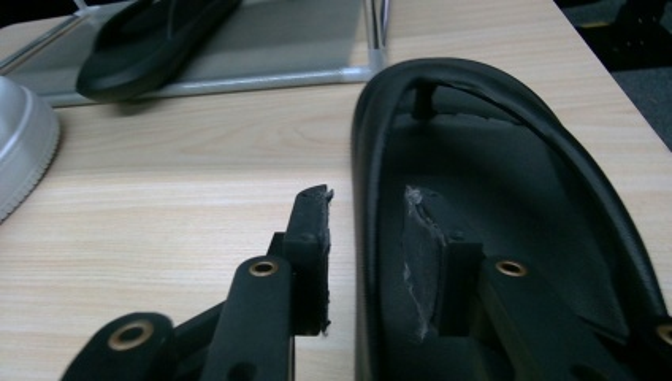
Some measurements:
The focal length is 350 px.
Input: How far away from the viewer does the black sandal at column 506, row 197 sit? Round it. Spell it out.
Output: Eighteen centimetres
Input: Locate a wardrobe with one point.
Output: Not in this picture
